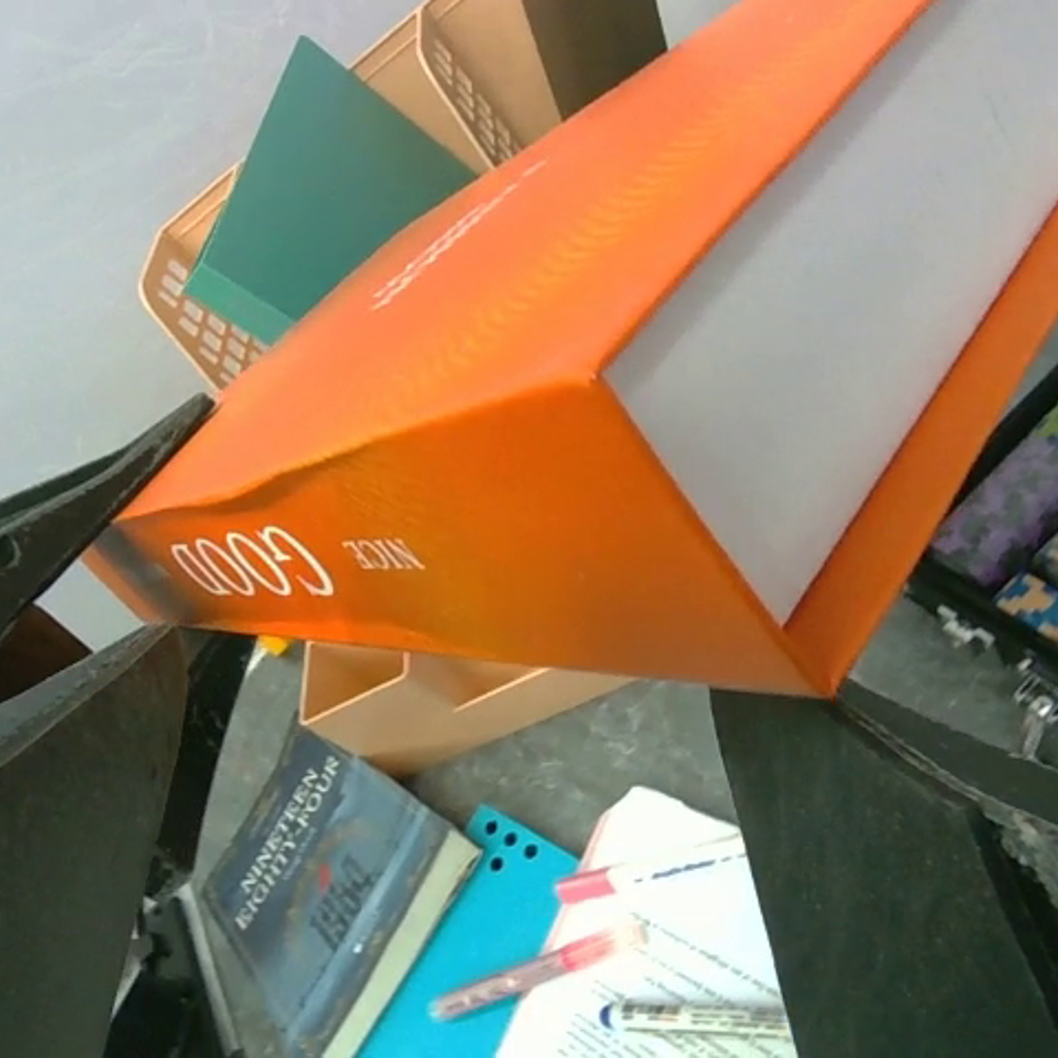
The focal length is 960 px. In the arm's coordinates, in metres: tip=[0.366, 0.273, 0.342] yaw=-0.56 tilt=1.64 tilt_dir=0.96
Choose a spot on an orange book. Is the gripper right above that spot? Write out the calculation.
Orange book: at (594, 450)
Where the gripper would land: (445, 639)
Gap right in the picture: about 0.049 m
Gap up in the picture: about -0.027 m (measured parallel to the ground, though from here the point appears above the landing spot)
Picture right, in the arm's axes = (cos(yaw), sin(yaw)) = (cos(-0.56), sin(-0.56)) = (0.847, -0.531)
Picture up, in the arm's axes = (-sin(yaw), cos(yaw)) = (0.531, 0.847)
Move = gap right * picture right + gap up * picture up = 0.049 * (0.847, -0.531) + (-0.027) * (0.531, 0.847) = (0.027, -0.049) m
New position = tip + move = (0.366, 0.273) + (0.027, -0.049) = (0.393, 0.224) m
Length of the move = sqrt(0.027^2 + (-0.049)^2) = 0.056 m
Lined up (within 0.02 m)? 0.056 >= 0.02, so no
